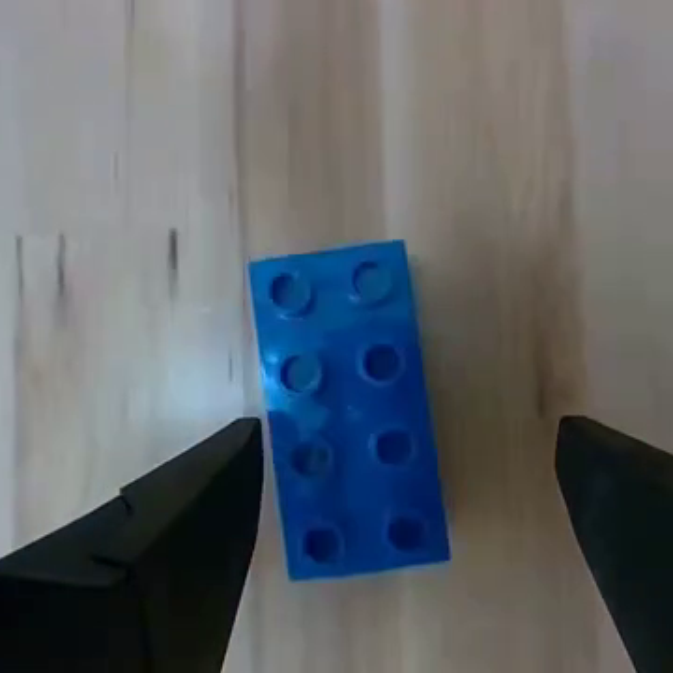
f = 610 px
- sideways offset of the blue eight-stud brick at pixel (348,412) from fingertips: left: 1.1 cm
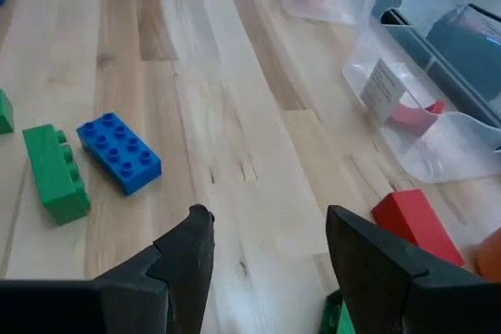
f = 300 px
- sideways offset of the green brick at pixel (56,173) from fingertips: left: 13.0 cm
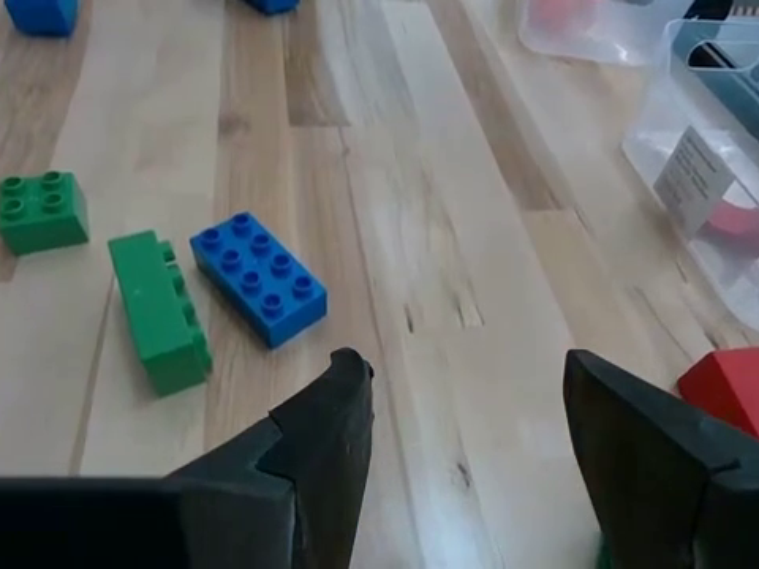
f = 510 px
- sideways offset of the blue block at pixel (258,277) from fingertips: left: 8.2 cm
